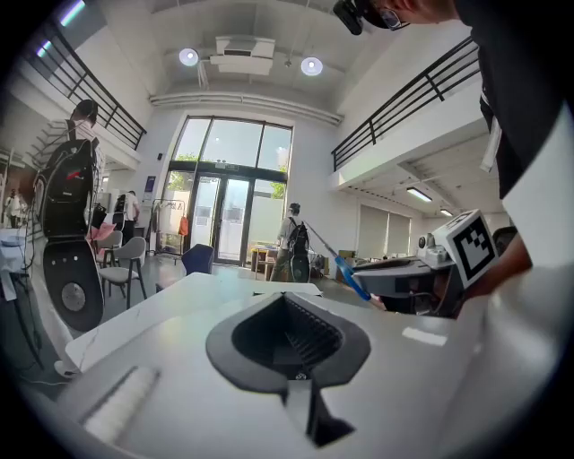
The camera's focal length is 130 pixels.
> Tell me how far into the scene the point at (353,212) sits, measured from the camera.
4.106m.
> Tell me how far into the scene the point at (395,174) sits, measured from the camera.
2.458m.
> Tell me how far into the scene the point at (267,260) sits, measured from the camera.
2.959m.
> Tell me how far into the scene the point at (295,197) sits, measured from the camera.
3.658m.
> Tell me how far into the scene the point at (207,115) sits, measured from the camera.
3.267m.
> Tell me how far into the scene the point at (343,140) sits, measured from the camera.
3.539m.
